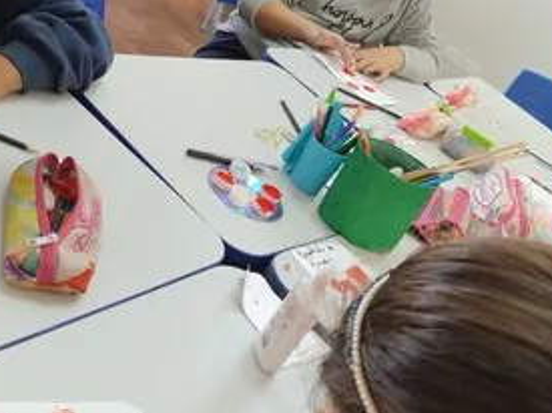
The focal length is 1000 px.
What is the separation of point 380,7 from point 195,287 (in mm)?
1381

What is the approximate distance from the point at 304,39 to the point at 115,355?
1243 millimetres

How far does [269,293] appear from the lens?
1138 mm

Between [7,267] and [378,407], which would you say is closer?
[378,407]

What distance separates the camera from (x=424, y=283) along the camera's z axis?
75cm

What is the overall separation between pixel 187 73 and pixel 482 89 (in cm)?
93

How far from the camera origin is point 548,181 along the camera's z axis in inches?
71.9

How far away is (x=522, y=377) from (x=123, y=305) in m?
0.49

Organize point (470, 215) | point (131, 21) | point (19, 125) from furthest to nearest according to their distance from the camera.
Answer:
point (470, 215) > point (19, 125) > point (131, 21)

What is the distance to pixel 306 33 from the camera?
2.06m

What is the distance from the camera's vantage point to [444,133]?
1.86 meters

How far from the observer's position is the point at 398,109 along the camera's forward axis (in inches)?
77.7

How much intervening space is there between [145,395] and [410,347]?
31 centimetres

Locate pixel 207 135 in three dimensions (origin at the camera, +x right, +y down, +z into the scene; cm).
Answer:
(-10, -10, 145)

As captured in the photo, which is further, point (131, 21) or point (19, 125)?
point (19, 125)

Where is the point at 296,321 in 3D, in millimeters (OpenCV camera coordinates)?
(18, 116, 1004)

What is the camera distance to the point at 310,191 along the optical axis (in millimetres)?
1400

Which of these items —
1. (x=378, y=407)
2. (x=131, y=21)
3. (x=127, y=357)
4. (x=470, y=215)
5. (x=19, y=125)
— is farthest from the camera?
(x=470, y=215)

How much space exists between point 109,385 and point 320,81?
1119mm

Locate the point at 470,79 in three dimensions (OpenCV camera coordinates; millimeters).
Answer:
(444, -293, 2364)

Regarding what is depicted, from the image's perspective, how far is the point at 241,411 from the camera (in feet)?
3.18

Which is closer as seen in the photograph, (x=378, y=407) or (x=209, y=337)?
(x=378, y=407)

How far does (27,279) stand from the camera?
3.16ft
